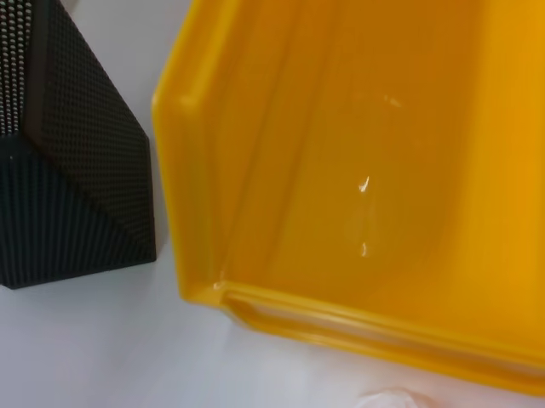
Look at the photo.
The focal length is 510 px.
**Question:** Depth-wise, how much farther is point (407, 47) than point (77, 110)?
**Answer:** 8.7 centimeters

**Question:** Is it the case that point (304, 263) lies farther from the camera than point (164, 147)?
**Answer:** yes

**Question:** Give me the depth of the bright yellow plastic trash can at pixel (358, 170).
**Answer:** 25.0 centimeters

**Question:** Using depth, how far is point (304, 263) from the bright yellow plastic trash can at pixel (358, 170)?
**Answer:** 5.4 centimeters

**Question:** Range to point (238, 90)?
**Answer:** 16.1 centimeters

**Question:** Is point (282, 186) less than 50 centimeters out from the lens?
**Answer:** yes

**Question:** Work out how far point (296, 140) is from the camera's viewpoint.
**Answer:** 24.2 centimeters

